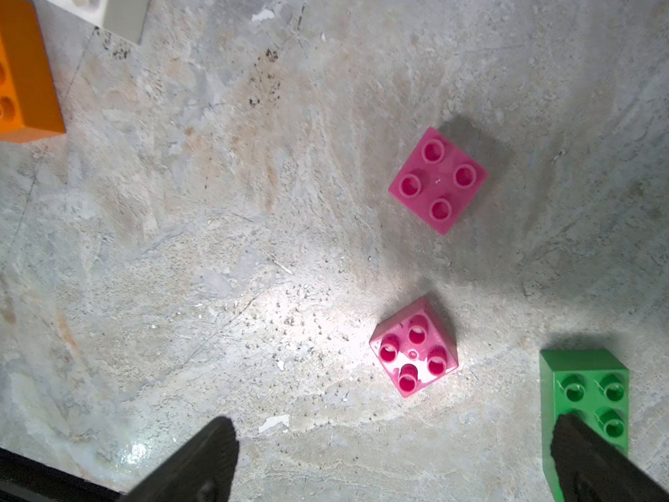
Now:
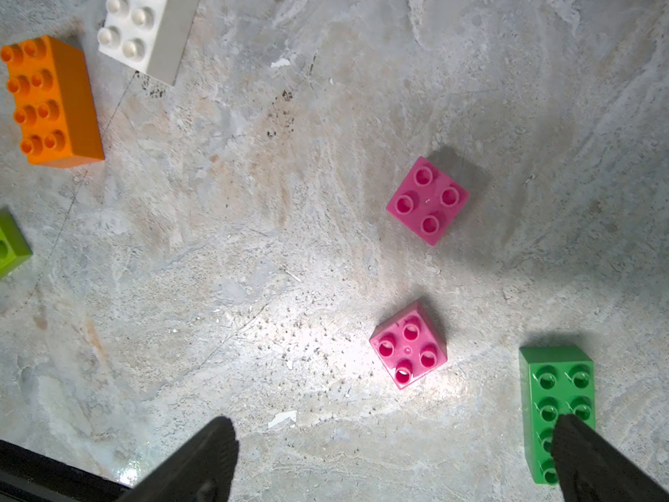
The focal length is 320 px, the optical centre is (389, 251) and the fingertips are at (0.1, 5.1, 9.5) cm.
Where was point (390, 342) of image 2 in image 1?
[393, 346]
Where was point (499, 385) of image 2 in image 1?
[516, 392]
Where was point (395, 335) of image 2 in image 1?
[399, 337]
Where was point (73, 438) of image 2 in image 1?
[52, 438]
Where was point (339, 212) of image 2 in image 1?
[334, 194]
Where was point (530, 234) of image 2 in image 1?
[557, 221]
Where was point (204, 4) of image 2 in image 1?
out of view
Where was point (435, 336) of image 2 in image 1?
[444, 338]
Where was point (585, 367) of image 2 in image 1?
[619, 377]
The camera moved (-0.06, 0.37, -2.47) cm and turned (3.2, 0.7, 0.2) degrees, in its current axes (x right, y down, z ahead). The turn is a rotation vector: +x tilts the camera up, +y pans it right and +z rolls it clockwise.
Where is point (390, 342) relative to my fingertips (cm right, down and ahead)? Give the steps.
Same point in image 1: (393, 346)
Lens distortion: small
With the camera's turn undone = (393, 346) rotated by (-3.2, -0.7, -0.2) degrees = (389, 366)
Disparity in y = 366 − 342 = 24 px
Pixels from centre = 366 − 251 = 115 px
Depth = (focal length × move down − pixels from centre × move ahead) / disparity = (320 × 0.37 − 115 × (-2.47)) / 24 = (118.4 − (-284.05)) / 24 = 402.45 / 24 = 16.8 cm
Right of the camera ≈ 0.1 cm
Down from the camera ≈ 4.5 cm
From the fingertips = (right, down, depth) − fingertips = (0.1, 4.5, 16.8) − (0.1, 5.1, 9.5) = (0.0, -0.6, 7.3) cm
Would the fingertips close on that exact spot? no
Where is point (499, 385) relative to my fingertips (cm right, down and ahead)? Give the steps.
Same point in image 1: (516, 392)
Lens distortion: small
With the camera's turn undone = (516, 392) rotated by (-3.2, -0.7, -0.2) degrees = (515, 413)
Disparity in y = 413 − 385 = 28 px
Pixels from centre = 413 − 251 = 162 px
Depth = (focal length × move down − pixels from centre × move ahead) / disparity = (320 × 0.37 − 162 × (-2.47)) / 28 = (118.4 − (-400.14)) / 28 = 518.54 / 28 = 18.5 cm
Right of the camera ≈ 6.4 cm
Down from the camera ≈ 7.2 cm
From the fingertips = (right, down, depth) − fingertips = (6.4, 7.2, 18.5) − (0.1, 5.1, 9.5) = (6.3, 2.1, 9.0) cm
Would the fingertips close on that exact spot? no
